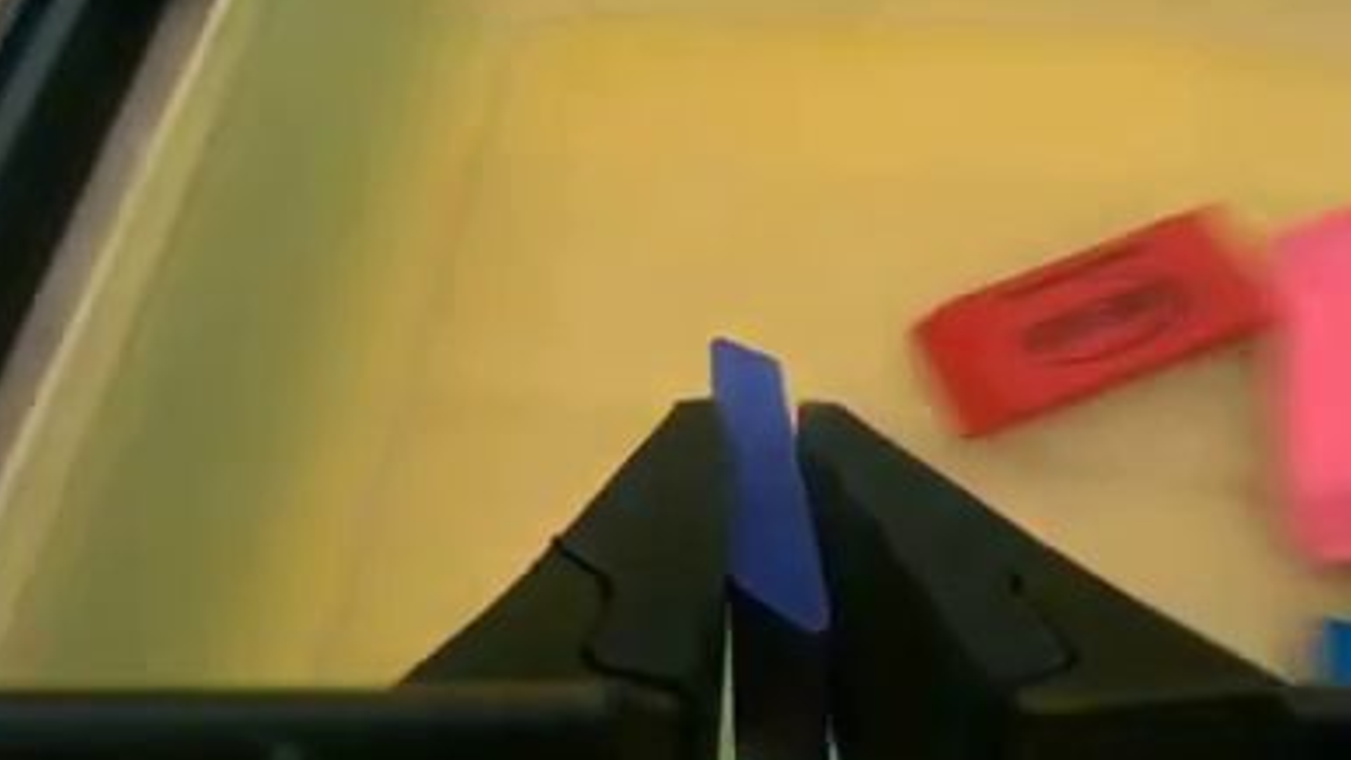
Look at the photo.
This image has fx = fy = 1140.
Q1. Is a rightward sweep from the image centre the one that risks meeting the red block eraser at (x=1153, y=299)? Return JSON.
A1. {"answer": "yes"}

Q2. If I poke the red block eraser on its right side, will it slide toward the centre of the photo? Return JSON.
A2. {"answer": "yes"}

